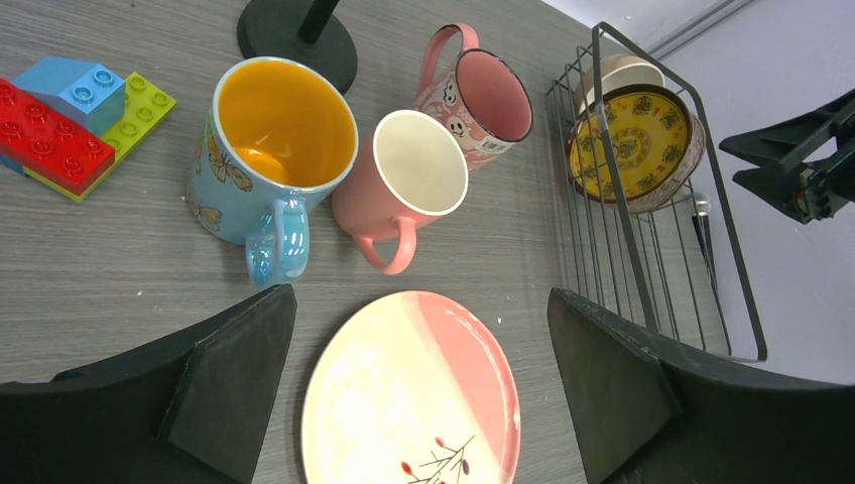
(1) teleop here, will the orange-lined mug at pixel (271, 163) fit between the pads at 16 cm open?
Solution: yep
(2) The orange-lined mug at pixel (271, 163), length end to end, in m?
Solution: That's around 0.130 m.
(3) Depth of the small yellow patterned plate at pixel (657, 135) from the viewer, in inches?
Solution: Maybe 19.9 in.
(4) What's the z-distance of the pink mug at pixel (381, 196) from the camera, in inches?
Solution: Roughly 11.8 in from the viewpoint.
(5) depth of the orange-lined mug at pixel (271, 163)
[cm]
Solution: The camera is 34.7 cm from the orange-lined mug at pixel (271, 163).
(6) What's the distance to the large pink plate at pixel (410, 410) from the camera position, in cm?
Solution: About 35.7 cm.
